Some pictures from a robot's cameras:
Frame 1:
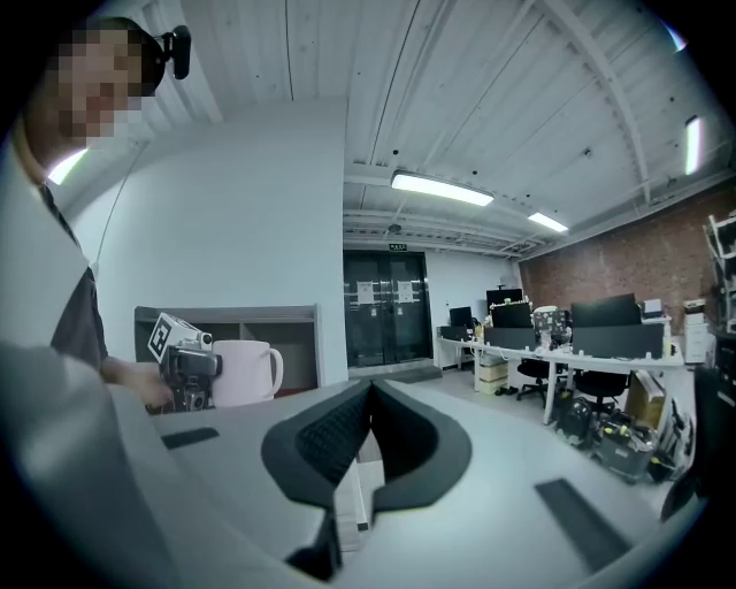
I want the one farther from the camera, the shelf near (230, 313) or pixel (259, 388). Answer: the shelf near (230, 313)
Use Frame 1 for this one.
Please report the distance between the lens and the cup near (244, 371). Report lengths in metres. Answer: 0.17 metres
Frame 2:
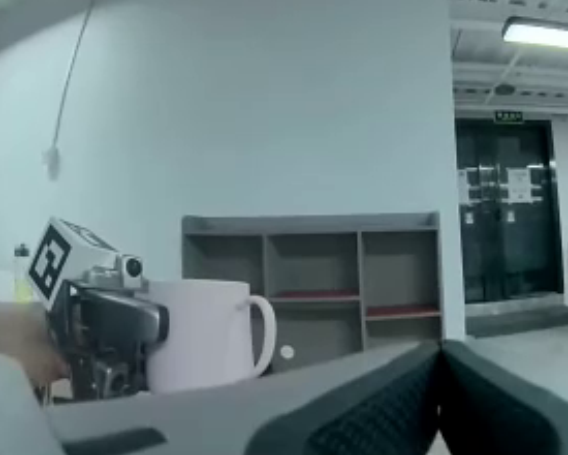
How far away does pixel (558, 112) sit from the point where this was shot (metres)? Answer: 2.52 metres
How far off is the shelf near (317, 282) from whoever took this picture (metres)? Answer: 1.12 metres
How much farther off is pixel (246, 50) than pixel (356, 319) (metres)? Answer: 0.26 metres
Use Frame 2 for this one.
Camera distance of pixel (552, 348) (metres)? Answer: 2.14 metres
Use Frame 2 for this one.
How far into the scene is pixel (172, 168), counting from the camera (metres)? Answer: 1.37 metres
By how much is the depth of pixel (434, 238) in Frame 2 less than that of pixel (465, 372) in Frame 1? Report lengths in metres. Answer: 2.28 metres
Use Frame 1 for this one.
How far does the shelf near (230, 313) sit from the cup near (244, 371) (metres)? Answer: 0.57 metres
